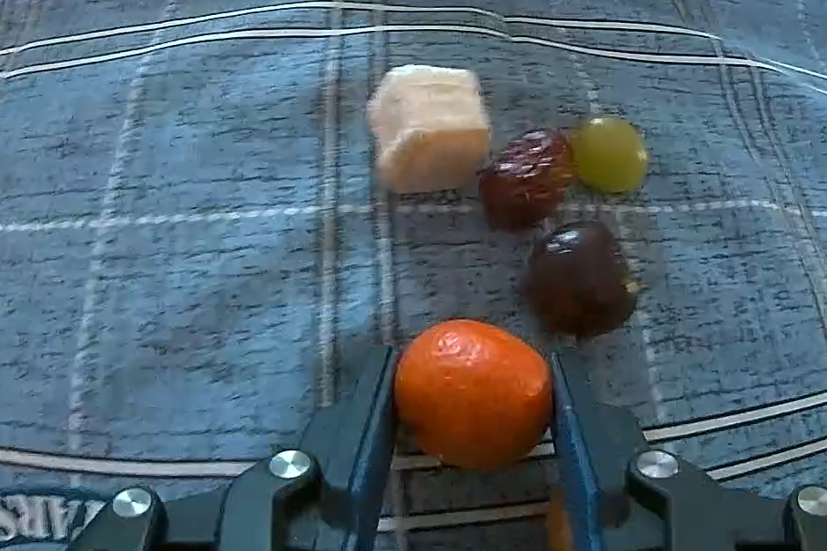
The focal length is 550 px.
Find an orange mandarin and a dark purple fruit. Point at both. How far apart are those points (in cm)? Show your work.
Orange mandarin: at (470, 402), depth ≈ 9.6 cm
Dark purple fruit: at (582, 278), depth ≈ 12.7 cm
Offset in the image plane ≈ 3.3 cm
Depth offset = 12.7 - 9.6 = 3.1 cm
Straight-line distance = √(offset in the image plane² + depth offset²) = √(3.3² + 3.1²) = 4.5 cm
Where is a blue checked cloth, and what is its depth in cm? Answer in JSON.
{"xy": [126, 173], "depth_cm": 13.9}
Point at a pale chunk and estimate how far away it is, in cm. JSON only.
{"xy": [431, 128], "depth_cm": 13.6}
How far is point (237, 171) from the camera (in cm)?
14.6
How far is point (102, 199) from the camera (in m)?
0.133
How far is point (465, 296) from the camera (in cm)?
13.9
